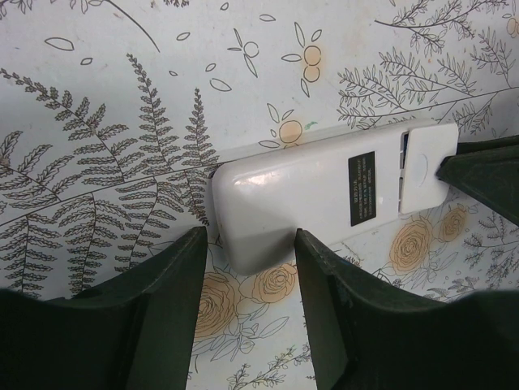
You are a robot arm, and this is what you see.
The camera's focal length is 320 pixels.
The depth of the dark label at [361, 166] is 157 mm.
Measured end to end, the dark label at [361, 166] is approximately 35 mm.
